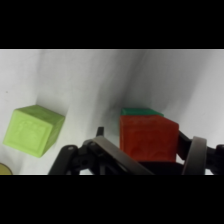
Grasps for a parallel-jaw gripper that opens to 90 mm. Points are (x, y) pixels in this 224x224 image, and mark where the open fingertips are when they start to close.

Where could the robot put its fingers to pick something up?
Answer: [[30, 101], [49, 152]]

